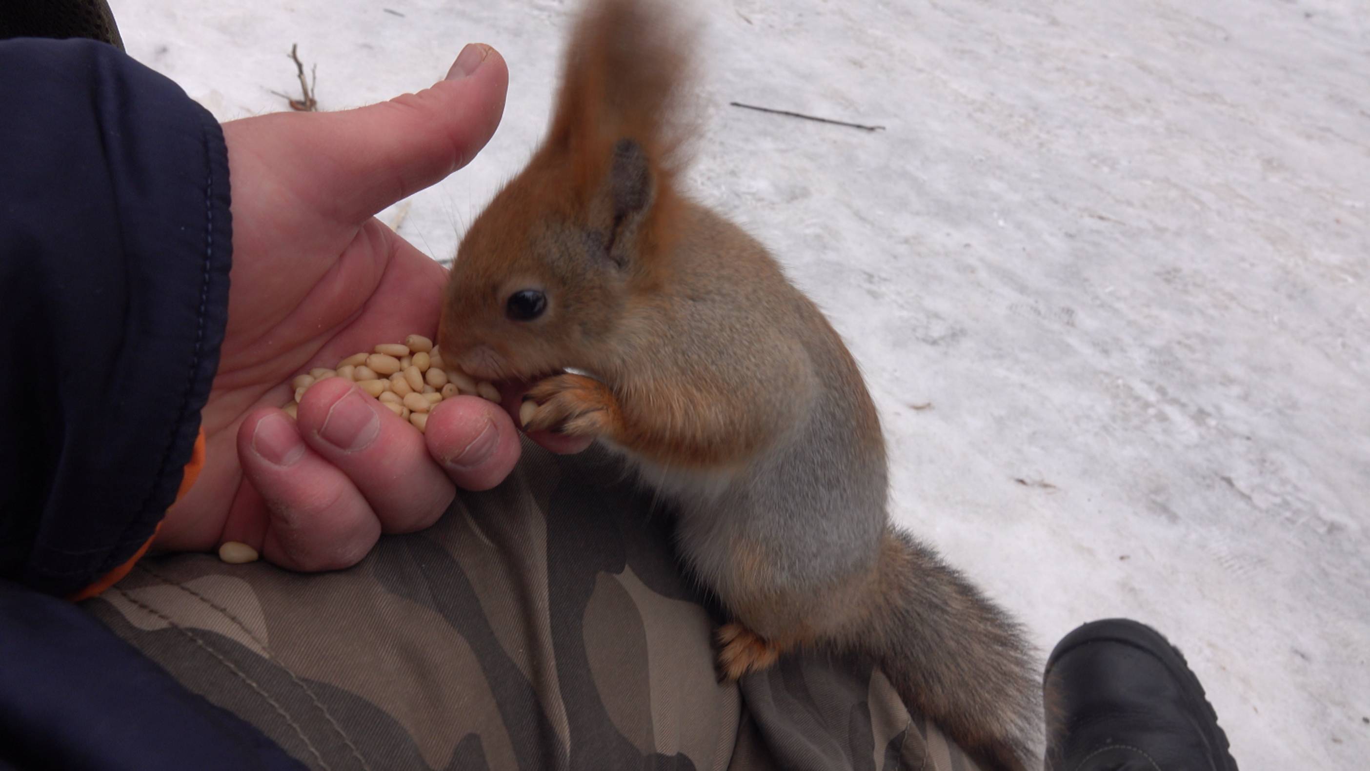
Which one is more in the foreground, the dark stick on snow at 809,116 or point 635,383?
Point 635,383.
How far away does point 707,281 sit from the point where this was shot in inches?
Around 11.2 inches.
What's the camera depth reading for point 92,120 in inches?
8.6 inches, roughly.
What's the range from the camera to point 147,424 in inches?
Somewhere near 8.3 inches.
